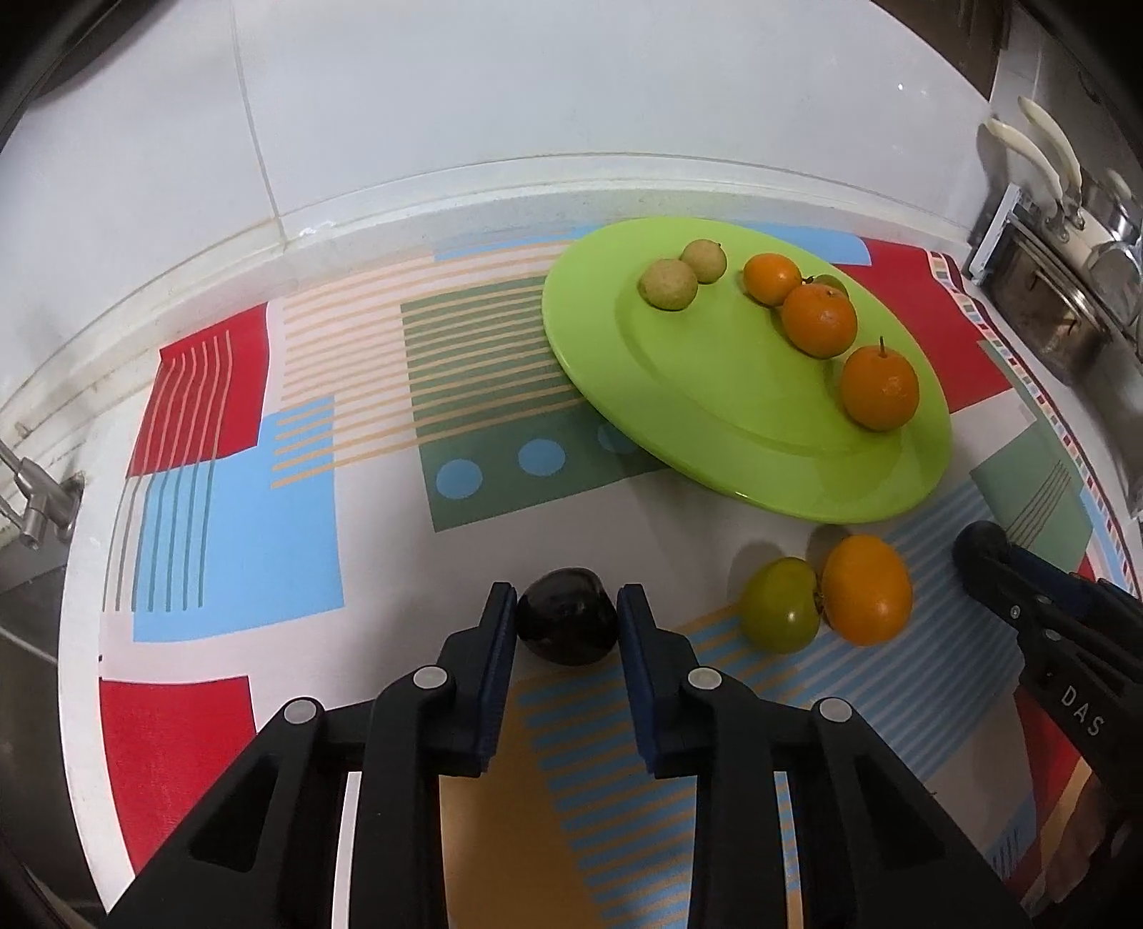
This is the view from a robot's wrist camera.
From the camera's viewpoint, would 'go right of the yellow-green fruit at pixel x=779, y=617' be a good hint for finding the dark fruit at pixel x=565, y=617?
a) no
b) yes
=> a) no
To grab the yellow-green fruit at pixel x=779, y=617 from the side while staying clear of the dark fruit at pixel x=565, y=617, approach from its right or left side, camera's view?
a) right
b) left
=> a) right
